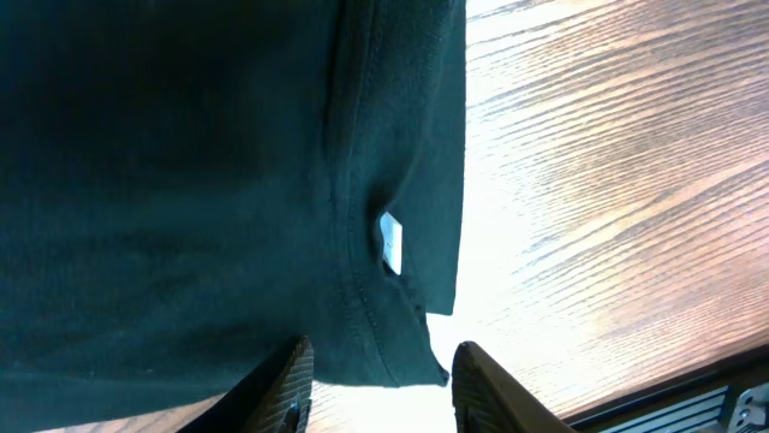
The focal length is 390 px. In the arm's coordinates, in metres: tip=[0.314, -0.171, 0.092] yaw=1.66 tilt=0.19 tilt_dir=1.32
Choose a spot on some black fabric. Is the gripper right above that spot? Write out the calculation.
Black fabric: at (222, 126)
Where the gripper would land: (345, 186)
Offset right in the picture ~ -0.047 m
Offset up in the picture ~ 0.030 m
Picture right, in the arm's axes = (cos(yaw), sin(yaw)) = (cos(1.66), sin(1.66)) = (-0.089, 0.996)
Picture up, in the arm's axes = (-sin(yaw), cos(yaw)) = (-0.996, -0.089)
Move = offset right * picture right + offset up * picture up = -0.047 * (-0.089, 0.996) + 0.030 * (-0.996, -0.089) = (-0.026, -0.049) m
New position = tip + move = (0.314, -0.171) + (-0.026, -0.049) = (0.288, -0.220) m
Distance to move = sqrt((-0.026)**2 + (-0.049)**2) = 0.055 m
Lined up (within 0.02 m)? 0.055 >= 0.02, so no
